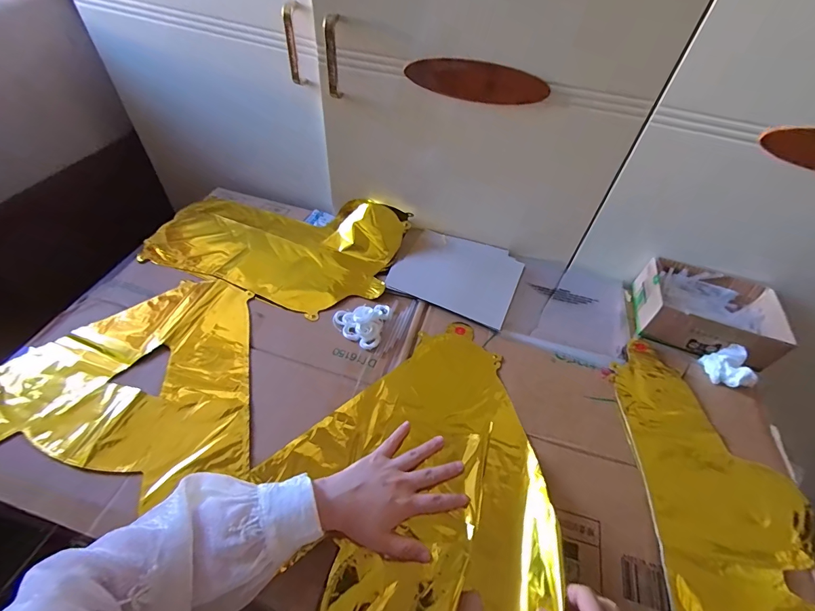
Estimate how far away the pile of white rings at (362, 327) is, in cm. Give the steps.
Edges: (332, 317), (390, 317)
Actual size: about 8.5 cm
Size in pixels = 390 - 332 = 58 px
Focal length: about 380 px
Distance from the camera = focal length * actual size / size in pixels = 380 * 8.5 / 58 = 55.7 cm
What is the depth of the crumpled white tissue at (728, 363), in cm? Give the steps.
Edges: (704, 371), (747, 352)
Actual size: about 6.8 cm
Size in pixels = sqrt((747 - 704)^2 + (371 - 352)^2) = 47 px
Distance from the camera = focal length * actual size / size in pixels = 380 * 6.8 / 47 = 55.0 cm
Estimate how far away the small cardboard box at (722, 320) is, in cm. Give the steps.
Edges: (630, 292), (795, 338)
Actual size: about 26.6 cm
Size in pixels = sqrt((795 - 630)^2 + (338 - 292)^2) = 171 px
Distance from the camera = focal length * actual size / size in pixels = 380 * 26.6 / 171 = 59.1 cm
